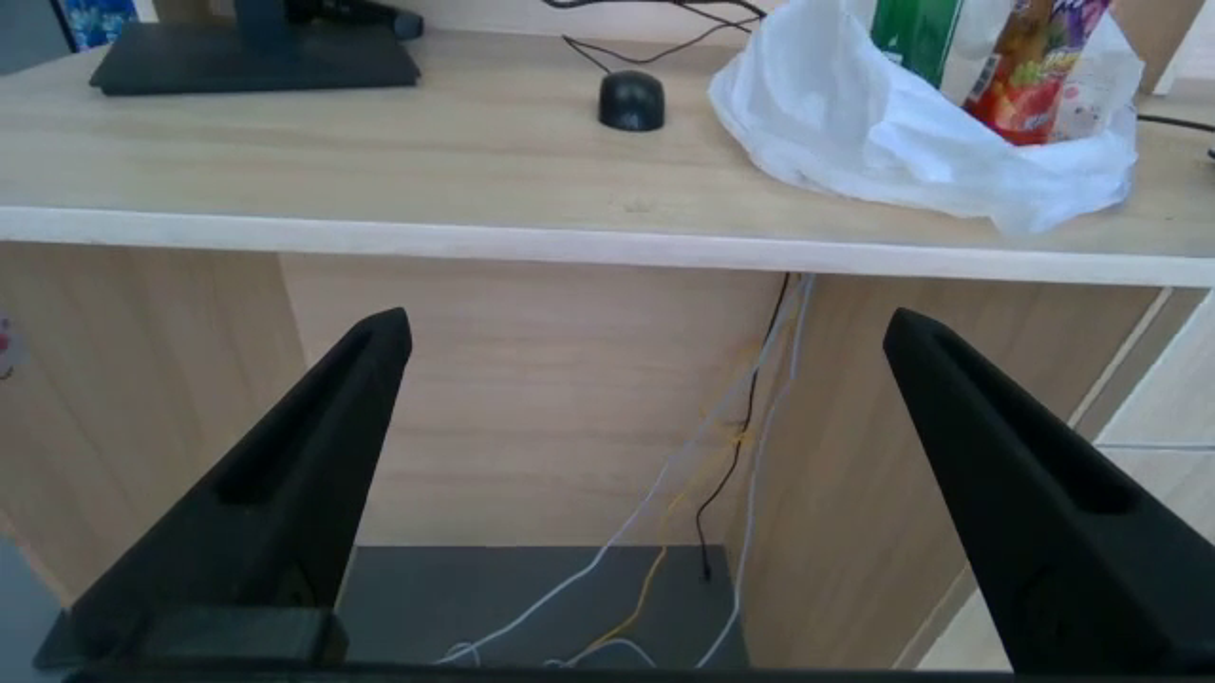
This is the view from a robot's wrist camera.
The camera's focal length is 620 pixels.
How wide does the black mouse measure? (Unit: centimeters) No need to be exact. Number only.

5

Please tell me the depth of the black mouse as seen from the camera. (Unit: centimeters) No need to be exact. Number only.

45

